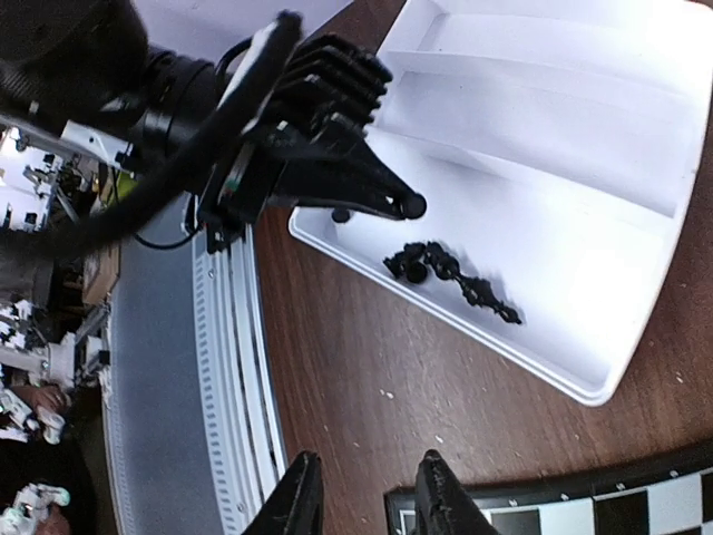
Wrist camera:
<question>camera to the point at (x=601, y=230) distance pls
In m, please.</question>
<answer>0.20 meters</answer>
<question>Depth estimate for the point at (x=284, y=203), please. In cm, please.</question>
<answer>19 centimeters</answer>
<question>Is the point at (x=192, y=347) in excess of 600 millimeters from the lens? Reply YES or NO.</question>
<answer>NO</answer>
